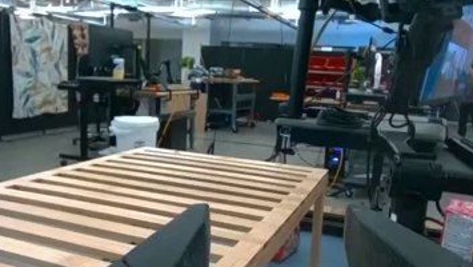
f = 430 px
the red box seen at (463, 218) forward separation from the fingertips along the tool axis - 24.3 cm
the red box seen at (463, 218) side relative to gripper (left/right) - right
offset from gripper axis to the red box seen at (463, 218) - right: 18.8 cm, down: 13.5 cm
